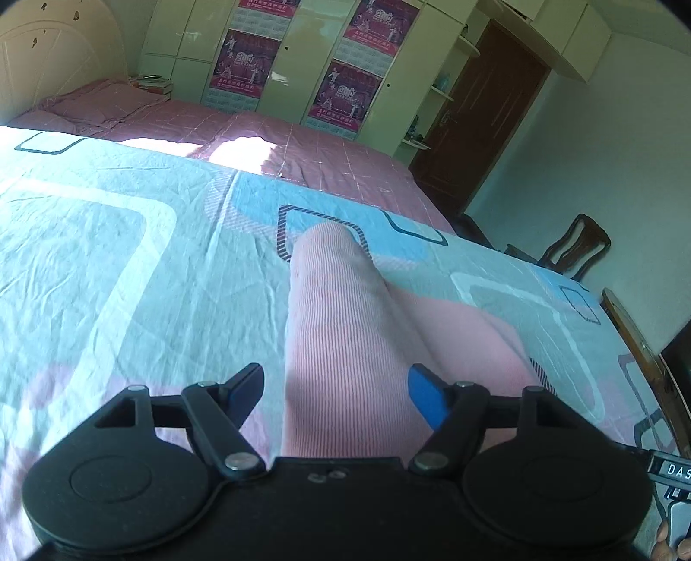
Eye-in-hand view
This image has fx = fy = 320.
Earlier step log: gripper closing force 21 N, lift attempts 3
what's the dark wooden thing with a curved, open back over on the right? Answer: It's a wooden chair.
The patterned bedsheet @ (130,242) — depth, in centimeters? Leave out the unit. Answer: 22.8
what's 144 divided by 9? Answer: 144 divided by 9 is 16.
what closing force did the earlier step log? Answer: The logged closing force was 21 N.
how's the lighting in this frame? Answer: Daylit, with bright sun patches
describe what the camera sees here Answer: A black gripper is over a blue patterned sheet with a pink ribbed cloth on it, in a bedroom with another bed, cabinets and a door behind.
The pink cover @ (302,151) is how far from the camera, in centimeters? Leave out the unit. Answer: 127.2
